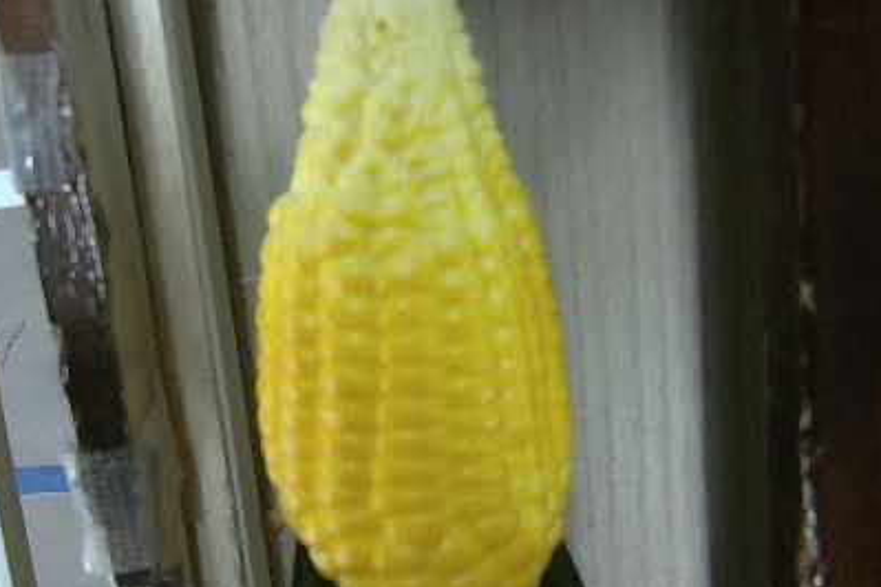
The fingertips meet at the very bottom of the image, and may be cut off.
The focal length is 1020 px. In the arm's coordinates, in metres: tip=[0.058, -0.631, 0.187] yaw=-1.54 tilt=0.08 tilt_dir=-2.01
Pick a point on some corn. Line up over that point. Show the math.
Corn: pixel (411, 374)
Where the gripper would land: (425, 580)
Error right in the image ≈ -0.005 m
Error up in the image ≈ 0.040 m
Image right, in the arm's axes = (cos(yaw), sin(yaw)) = (cos(-1.54), sin(-1.54)) = (0.031, -1.000)
Image up, in the arm's axes = (-sin(yaw), cos(yaw)) = (1.000, 0.031)
Move = error right * image right + error up * image up = -0.005 * (0.031, -1.000) + 0.040 * (1.000, 0.031) = (0.040, 0.006) m
Goal = tip + move = (0.058, -0.631) + (0.040, 0.006) = (0.098, -0.625) m
Distance to move = sqrt(0.040^2 + 0.006^2) = 0.040 m
Already lined up (within 0.02 m)? 0.040 >= 0.02, so no
